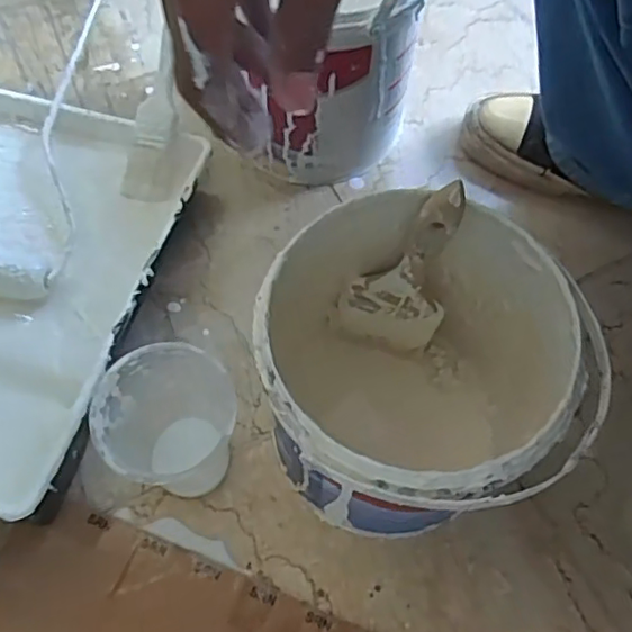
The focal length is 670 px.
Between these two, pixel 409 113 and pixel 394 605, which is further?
pixel 409 113

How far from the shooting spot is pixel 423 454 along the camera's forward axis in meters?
0.682

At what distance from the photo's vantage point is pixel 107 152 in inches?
24.21

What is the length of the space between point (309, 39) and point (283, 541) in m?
0.368

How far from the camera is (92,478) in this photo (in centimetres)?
50.8

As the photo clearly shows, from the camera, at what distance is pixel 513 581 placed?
0.489 m

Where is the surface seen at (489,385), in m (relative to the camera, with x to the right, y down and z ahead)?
(0.132, 0.053, 0.513)

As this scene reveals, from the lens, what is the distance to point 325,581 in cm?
48.6

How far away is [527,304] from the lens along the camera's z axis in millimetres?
421

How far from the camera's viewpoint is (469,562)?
49.3 centimetres

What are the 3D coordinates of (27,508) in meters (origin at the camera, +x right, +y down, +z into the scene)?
(-0.182, 0.122, 0.425)

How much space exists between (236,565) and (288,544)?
4.0cm

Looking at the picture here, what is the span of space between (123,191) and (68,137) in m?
0.085

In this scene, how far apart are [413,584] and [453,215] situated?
269 mm

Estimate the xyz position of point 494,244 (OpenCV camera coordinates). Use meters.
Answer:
(0.113, -0.045, 0.425)

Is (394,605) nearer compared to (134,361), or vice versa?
(134,361)

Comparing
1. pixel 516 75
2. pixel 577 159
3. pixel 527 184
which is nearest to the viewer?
pixel 577 159

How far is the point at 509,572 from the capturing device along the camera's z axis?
1.613 ft

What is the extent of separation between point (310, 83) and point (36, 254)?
0.376 metres

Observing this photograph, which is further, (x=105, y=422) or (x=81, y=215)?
(x=81, y=215)

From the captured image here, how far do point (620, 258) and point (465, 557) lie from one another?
1.012 feet

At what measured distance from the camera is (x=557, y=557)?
495mm

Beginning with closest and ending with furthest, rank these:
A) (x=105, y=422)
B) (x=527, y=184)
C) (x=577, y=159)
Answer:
(x=105, y=422) < (x=577, y=159) < (x=527, y=184)
